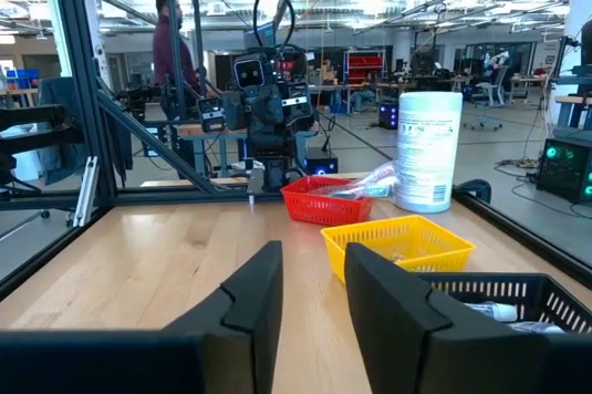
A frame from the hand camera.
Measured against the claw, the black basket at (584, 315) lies right.
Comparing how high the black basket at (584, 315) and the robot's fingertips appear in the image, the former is lower.
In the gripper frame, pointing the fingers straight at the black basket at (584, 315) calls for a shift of 10 in to the right and 6 in down.
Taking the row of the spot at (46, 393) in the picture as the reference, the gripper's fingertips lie above it.
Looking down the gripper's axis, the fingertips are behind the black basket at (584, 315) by 6 in.
